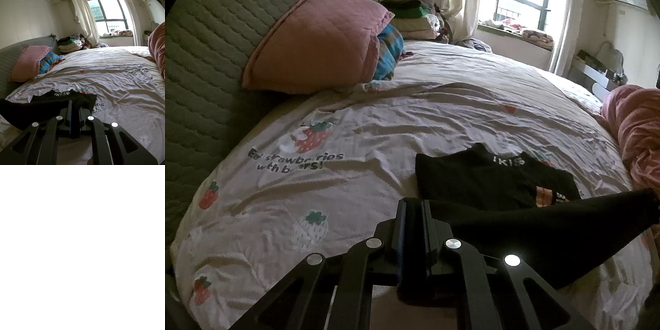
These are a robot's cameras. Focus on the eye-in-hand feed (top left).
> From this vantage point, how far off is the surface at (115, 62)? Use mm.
693
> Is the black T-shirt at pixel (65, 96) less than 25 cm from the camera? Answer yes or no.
No.
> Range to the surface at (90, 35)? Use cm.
217.4
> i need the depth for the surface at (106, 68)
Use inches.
22.6
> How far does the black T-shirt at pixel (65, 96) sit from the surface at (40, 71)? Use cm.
51.2
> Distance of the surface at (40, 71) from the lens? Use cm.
73.6
